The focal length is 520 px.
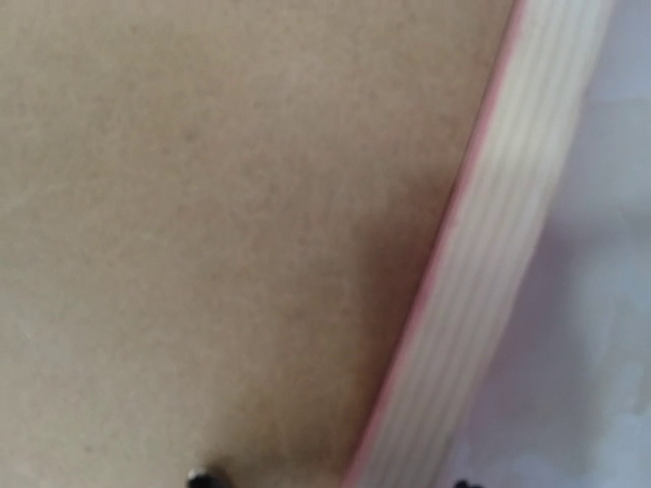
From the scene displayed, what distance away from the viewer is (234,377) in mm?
95

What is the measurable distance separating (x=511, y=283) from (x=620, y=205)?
1.19 inches

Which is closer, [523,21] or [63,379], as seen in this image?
[523,21]

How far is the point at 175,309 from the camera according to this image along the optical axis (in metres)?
0.10

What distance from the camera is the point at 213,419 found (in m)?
0.10

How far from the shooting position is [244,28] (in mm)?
87

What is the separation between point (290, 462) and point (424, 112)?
0.07m

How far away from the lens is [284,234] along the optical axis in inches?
3.57

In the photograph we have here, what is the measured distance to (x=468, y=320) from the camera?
3.36 inches

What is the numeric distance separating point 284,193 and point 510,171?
3.8 centimetres

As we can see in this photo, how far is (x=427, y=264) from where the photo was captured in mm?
89

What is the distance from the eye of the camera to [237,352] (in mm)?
94

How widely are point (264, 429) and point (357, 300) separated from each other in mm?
31

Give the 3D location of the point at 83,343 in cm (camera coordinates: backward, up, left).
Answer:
(-9.8, -2.0, 4.8)

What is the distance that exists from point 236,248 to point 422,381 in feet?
0.13

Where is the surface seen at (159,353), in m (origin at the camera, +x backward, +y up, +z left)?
(-0.096, -0.021, 0.031)

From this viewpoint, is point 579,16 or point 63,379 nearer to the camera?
point 579,16

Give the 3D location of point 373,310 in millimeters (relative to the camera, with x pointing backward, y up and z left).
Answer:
(-91, -12, -9)

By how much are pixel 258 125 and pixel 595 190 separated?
64 millimetres

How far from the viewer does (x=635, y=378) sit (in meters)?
0.09
